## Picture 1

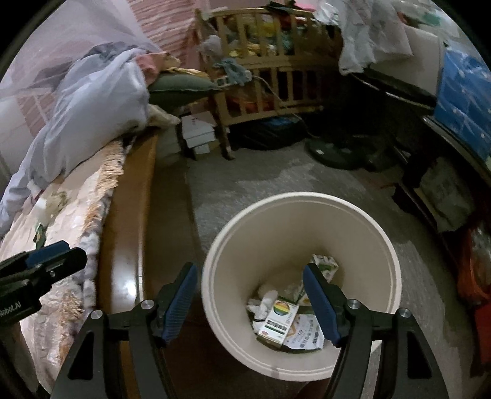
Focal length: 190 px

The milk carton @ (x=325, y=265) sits 13 in from the camera.
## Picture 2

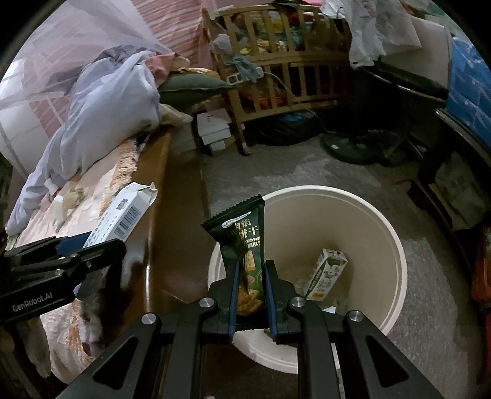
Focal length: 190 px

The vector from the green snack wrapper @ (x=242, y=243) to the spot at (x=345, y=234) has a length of 10 in.
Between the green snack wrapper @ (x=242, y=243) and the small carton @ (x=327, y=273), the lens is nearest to the green snack wrapper.
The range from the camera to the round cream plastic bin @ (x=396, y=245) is 7 in.
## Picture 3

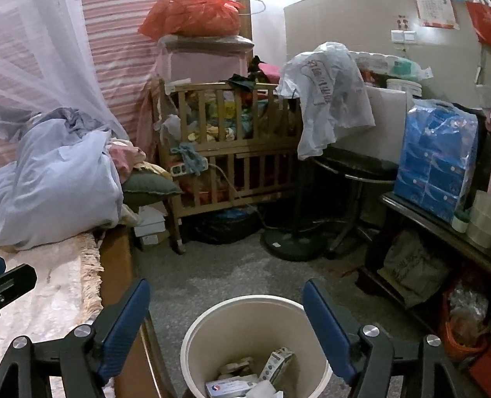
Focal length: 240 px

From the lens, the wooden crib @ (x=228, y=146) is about 43 in away.
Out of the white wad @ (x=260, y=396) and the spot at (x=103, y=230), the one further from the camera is the spot at (x=103, y=230).
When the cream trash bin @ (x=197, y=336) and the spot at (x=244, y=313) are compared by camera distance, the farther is the spot at (x=244, y=313).
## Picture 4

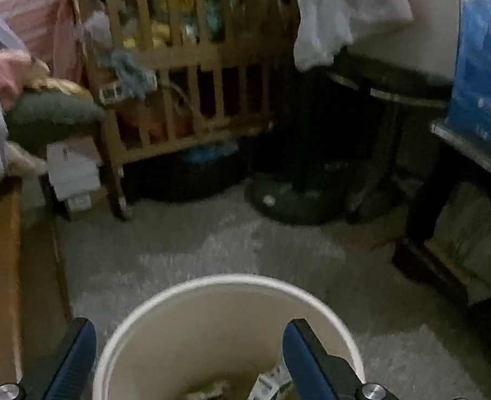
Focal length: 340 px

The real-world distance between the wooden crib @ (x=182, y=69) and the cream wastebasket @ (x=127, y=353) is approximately 34 in.
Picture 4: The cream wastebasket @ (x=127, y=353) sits 12 in from the camera.
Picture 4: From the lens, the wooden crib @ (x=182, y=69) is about 38 in away.
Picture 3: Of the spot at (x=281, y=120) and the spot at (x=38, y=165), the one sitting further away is the spot at (x=281, y=120).
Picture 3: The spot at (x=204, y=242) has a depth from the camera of 49 in.
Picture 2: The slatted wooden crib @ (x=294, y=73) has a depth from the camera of 28 in.
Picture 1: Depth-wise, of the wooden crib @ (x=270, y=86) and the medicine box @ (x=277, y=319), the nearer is the medicine box.
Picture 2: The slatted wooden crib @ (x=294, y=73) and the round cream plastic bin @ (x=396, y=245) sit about 36 in from each other.
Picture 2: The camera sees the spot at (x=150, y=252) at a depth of 7 in.
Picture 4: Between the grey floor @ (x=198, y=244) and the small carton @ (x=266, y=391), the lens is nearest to the small carton.
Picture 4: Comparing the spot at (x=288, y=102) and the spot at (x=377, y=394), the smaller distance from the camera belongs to the spot at (x=377, y=394).
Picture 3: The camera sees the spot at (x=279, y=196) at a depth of 52 in.
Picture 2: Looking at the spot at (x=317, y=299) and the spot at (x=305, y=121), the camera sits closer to the spot at (x=317, y=299).
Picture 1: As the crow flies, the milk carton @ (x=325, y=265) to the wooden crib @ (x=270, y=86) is 34 in.
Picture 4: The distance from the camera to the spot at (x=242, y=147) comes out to 47 in.
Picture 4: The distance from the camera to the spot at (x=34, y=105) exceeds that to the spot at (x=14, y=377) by 10 in.
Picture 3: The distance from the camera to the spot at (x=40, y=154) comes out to 16 in.
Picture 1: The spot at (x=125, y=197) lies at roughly 9 in from the camera.
